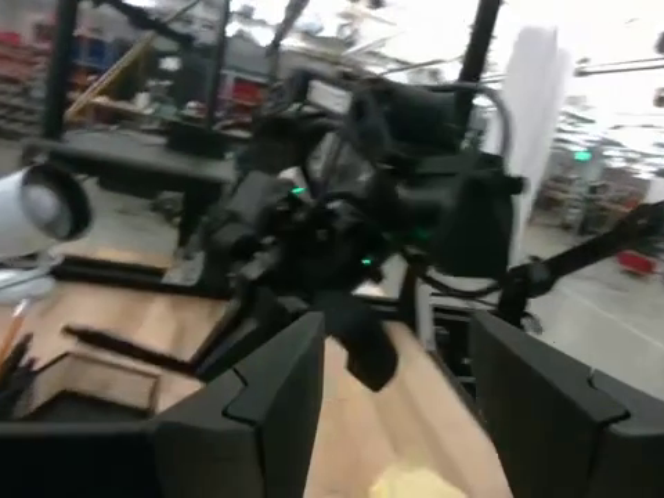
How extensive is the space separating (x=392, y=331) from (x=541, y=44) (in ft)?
11.564

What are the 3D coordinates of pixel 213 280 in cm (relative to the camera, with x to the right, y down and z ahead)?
(-20.2, 5.4, 78.1)

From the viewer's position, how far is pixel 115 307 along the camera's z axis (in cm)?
67.0

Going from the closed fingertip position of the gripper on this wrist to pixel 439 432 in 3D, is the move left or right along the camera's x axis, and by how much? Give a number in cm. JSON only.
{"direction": "right", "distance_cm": 11.3}

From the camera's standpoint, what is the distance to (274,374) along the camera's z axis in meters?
0.073

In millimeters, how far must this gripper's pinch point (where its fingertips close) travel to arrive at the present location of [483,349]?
22

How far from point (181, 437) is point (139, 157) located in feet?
3.721

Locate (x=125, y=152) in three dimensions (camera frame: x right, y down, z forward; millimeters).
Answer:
(-477, -222, 1063)

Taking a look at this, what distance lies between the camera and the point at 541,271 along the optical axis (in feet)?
2.816

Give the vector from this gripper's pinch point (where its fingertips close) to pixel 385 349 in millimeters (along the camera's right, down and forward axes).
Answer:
(15, 39, 152)

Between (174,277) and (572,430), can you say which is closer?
(572,430)

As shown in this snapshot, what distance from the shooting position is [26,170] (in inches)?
23.28

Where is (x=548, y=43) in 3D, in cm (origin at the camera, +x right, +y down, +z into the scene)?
(169.9, -161.2, 341.0)

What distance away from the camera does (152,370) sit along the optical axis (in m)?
0.539

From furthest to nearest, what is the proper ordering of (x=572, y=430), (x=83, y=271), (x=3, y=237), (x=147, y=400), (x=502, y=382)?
(x=83, y=271) > (x=3, y=237) > (x=147, y=400) > (x=502, y=382) > (x=572, y=430)

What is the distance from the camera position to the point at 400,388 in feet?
2.013

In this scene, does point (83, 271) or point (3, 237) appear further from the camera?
point (83, 271)

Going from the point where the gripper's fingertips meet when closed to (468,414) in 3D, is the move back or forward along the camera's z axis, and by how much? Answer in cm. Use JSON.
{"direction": "forward", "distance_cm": 47.2}

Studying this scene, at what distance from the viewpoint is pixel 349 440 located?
48.7cm

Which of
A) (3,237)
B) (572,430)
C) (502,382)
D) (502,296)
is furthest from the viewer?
(502,296)

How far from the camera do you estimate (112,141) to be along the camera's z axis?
1.147 meters

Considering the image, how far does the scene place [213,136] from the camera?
3.956 ft

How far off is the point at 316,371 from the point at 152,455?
0.182 ft

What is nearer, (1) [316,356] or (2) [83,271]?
(1) [316,356]

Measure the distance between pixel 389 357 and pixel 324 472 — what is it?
0.234m

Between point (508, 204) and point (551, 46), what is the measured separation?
152.22 inches

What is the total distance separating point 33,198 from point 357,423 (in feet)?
1.638
